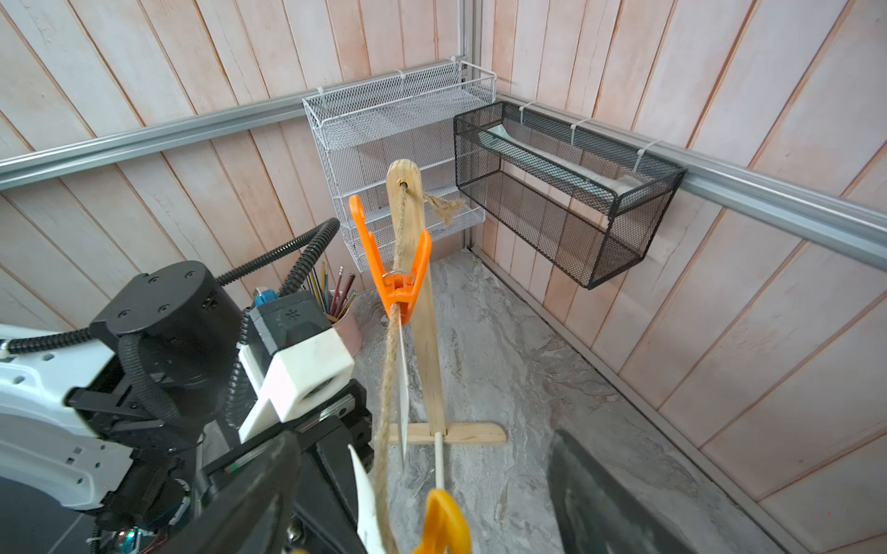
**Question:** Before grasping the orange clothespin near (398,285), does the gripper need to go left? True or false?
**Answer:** true

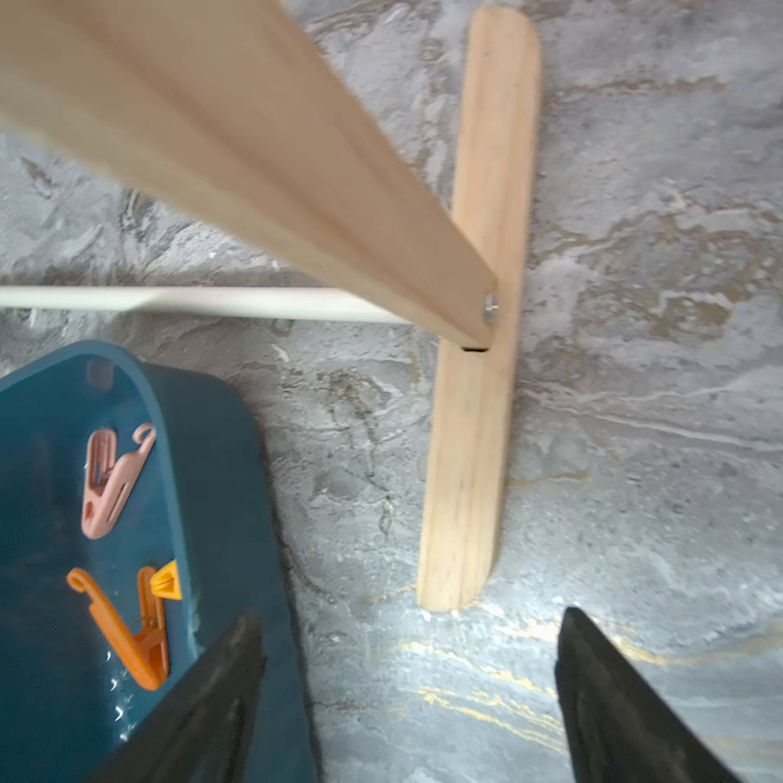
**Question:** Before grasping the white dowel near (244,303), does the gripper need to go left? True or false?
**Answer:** true

